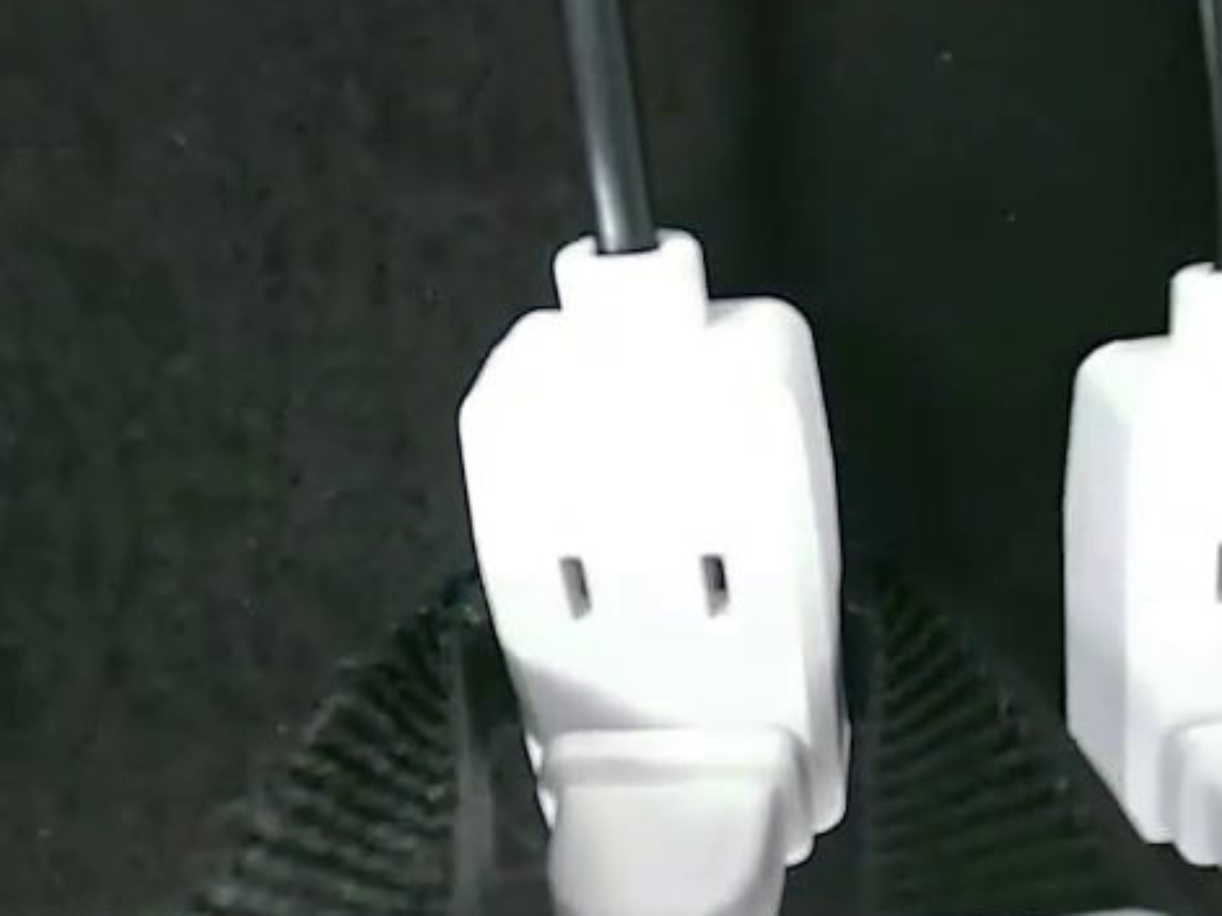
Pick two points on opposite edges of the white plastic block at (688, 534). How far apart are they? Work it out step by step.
Real size: about 3.2 cm
Endpoints: (478, 549), (835, 525)
Size in the image = sqrt((835 - 478)^2 + (549 - 525)^2) = 358 px
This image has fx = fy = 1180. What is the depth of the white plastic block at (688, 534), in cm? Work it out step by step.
Distance from the camera = focal length * real size / size in the image = 1180 * 3.2 / 358 = 10.5 cm
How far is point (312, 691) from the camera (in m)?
0.139
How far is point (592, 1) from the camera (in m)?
0.095
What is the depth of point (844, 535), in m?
0.131
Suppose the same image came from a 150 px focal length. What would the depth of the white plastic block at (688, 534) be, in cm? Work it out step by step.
Distance from the camera = focal length * real size / size in the image = 150 * 3.2 / 358 = 1.3 cm
